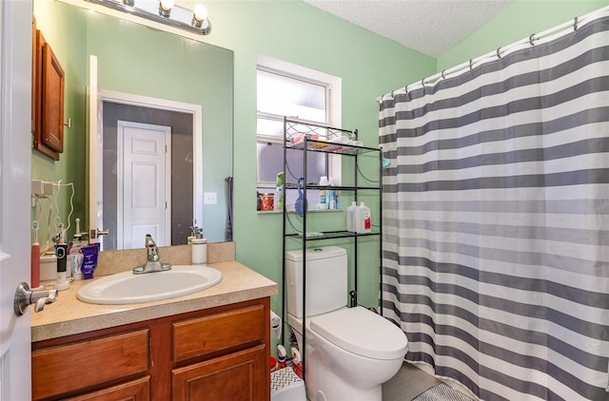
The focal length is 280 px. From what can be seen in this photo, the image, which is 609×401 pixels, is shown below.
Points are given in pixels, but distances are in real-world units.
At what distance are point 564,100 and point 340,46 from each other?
136 centimetres

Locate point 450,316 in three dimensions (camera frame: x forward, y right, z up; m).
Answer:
(1.72, 0.90, -0.72)

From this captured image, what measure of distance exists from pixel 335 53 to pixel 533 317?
6.43ft

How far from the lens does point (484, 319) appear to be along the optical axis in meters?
1.52

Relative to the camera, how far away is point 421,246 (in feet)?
6.18

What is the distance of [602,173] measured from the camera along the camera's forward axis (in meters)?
1.16

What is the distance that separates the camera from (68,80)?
47.8 inches

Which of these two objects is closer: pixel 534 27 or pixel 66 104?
pixel 66 104

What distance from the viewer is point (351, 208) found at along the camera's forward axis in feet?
6.47

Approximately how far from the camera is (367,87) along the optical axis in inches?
84.4

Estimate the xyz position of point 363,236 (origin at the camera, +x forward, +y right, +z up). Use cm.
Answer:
(196, 41, -25)

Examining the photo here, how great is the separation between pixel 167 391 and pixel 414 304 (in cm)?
155

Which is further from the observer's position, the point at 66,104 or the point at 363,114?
the point at 363,114

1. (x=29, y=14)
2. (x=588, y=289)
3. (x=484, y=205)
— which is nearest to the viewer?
(x=29, y=14)

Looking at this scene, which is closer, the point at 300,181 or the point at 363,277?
the point at 300,181

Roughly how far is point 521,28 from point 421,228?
1.53 meters

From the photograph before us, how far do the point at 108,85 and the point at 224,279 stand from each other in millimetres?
1062

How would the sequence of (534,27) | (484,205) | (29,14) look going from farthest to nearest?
(534,27), (484,205), (29,14)

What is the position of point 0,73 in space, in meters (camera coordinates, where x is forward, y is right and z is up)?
(0.53, -0.58, 0.24)

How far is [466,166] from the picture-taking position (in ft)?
5.37

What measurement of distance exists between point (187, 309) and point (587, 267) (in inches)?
63.7

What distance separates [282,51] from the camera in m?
1.77

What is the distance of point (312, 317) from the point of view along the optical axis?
1676 millimetres
